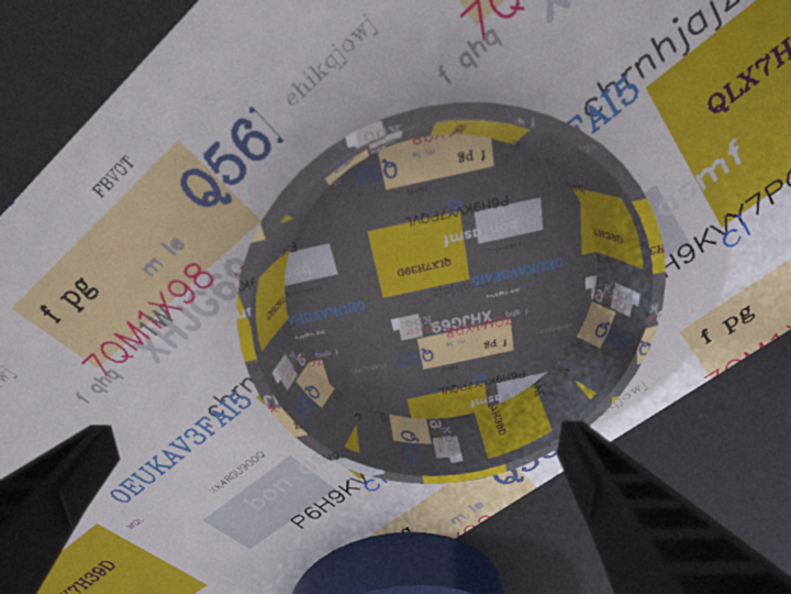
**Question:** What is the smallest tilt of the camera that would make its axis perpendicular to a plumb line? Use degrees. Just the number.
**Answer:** 62

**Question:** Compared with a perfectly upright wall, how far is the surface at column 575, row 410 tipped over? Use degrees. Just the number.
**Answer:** 16

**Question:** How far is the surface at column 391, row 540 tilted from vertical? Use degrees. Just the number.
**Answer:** 0

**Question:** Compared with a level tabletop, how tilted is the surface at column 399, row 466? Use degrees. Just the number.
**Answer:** 75

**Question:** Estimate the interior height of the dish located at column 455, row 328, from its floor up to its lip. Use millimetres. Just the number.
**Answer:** 21

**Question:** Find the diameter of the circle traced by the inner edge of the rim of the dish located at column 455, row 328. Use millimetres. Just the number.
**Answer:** 116

